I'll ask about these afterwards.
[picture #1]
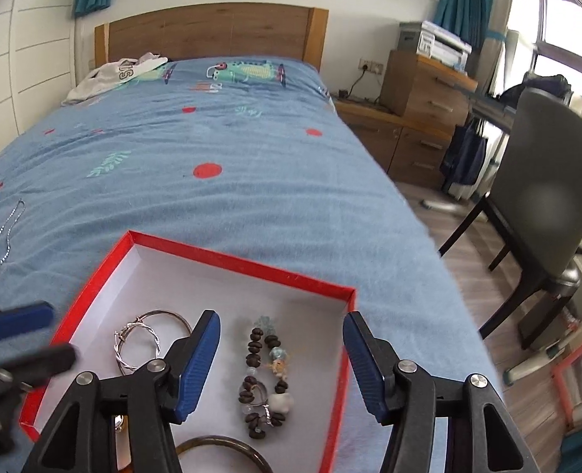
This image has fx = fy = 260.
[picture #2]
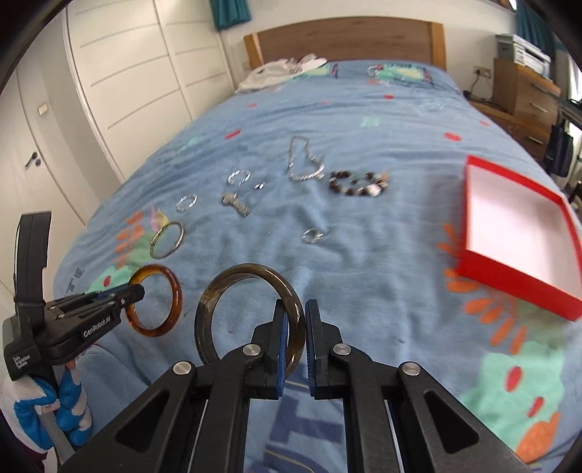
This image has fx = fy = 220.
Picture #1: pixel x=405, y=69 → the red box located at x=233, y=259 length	1592 mm
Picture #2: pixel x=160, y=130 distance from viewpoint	1081 mm
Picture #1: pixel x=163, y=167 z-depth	365 mm
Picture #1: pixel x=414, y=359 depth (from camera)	182 mm
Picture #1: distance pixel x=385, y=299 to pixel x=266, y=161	288 mm
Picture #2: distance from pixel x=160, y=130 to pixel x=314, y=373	1545 mm
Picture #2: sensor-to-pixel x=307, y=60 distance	1068 mm
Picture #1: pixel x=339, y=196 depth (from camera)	352 mm
